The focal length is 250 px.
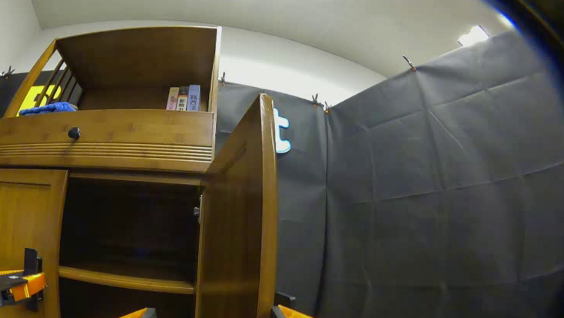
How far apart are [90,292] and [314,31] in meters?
2.847

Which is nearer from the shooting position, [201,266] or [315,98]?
[201,266]

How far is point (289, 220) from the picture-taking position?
1097 mm

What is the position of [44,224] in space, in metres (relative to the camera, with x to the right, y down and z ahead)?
(-0.429, 0.120, 0.279)

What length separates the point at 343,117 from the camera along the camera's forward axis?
1.351 metres

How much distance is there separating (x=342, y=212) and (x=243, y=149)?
1.026 m

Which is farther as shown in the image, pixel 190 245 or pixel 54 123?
pixel 190 245

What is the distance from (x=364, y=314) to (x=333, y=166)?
0.818 metres

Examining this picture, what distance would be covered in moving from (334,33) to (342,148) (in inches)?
69.40

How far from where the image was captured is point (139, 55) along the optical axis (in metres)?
0.729

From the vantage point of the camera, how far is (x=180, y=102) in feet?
2.467

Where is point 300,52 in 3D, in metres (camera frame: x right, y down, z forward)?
(0.256, -1.207, 2.297)

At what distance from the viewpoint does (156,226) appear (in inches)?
26.77

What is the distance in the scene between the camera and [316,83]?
2077 millimetres

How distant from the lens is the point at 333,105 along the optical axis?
1573 millimetres

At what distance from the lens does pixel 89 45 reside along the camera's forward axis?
0.602 m

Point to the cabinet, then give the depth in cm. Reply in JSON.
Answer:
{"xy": [107, 138], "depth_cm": 39.5}

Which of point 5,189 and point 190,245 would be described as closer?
point 5,189
